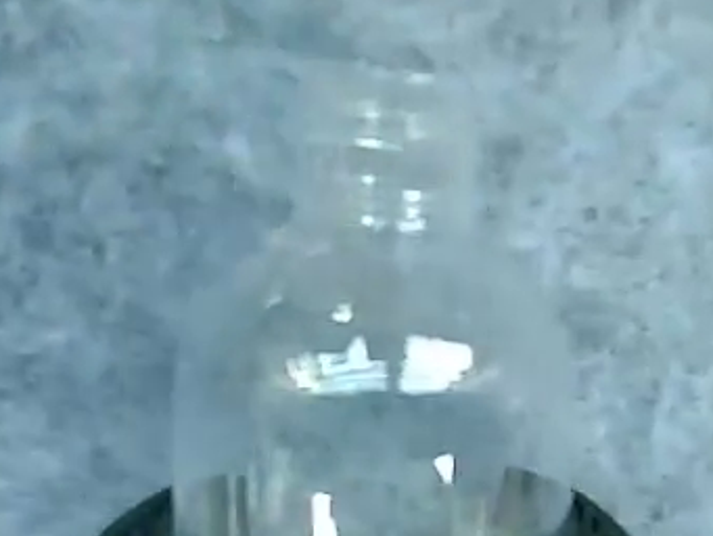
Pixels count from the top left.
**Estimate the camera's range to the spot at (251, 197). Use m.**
Maybe 0.114 m.

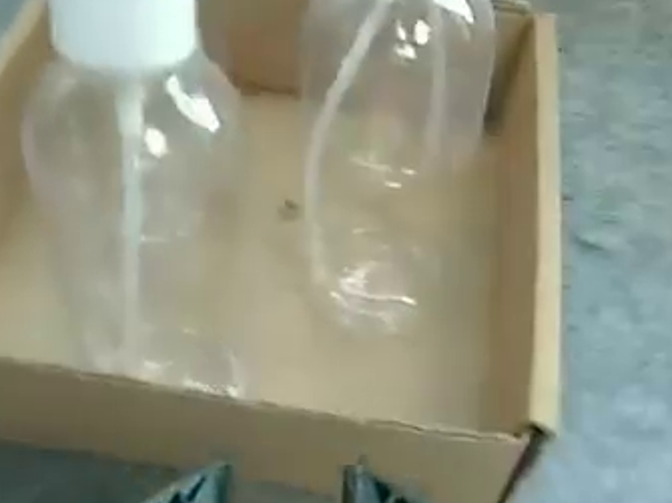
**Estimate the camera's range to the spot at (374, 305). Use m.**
Maybe 0.249 m.

